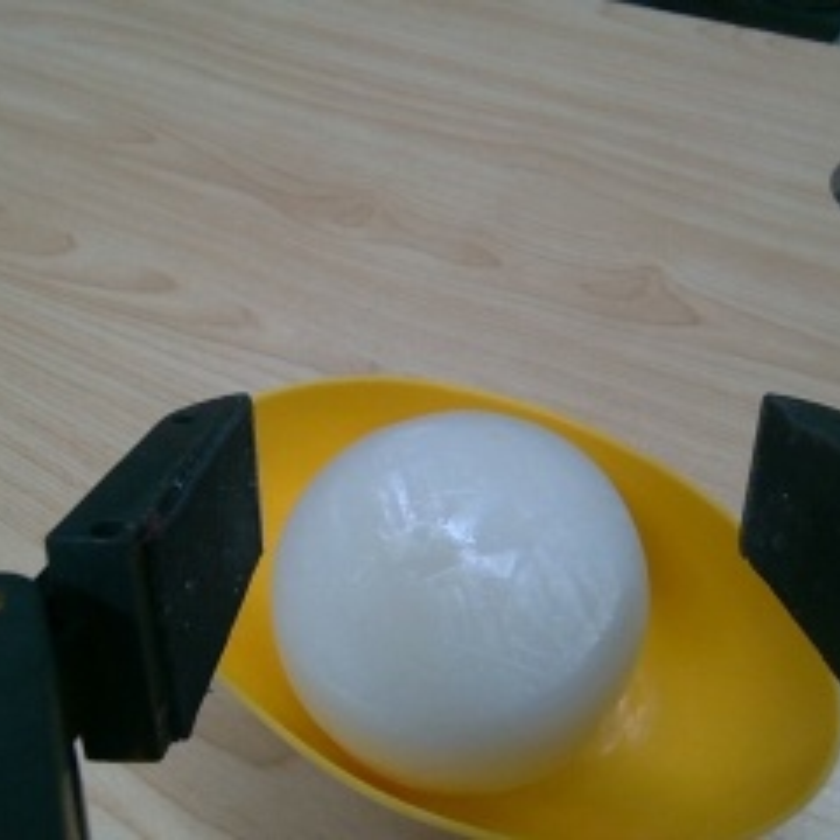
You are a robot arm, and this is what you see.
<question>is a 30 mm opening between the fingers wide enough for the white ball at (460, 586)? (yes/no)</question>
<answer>No.</answer>
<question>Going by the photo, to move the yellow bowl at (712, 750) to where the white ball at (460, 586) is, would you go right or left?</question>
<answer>Left.</answer>
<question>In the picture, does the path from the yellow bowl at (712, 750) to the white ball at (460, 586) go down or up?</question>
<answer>Up.</answer>
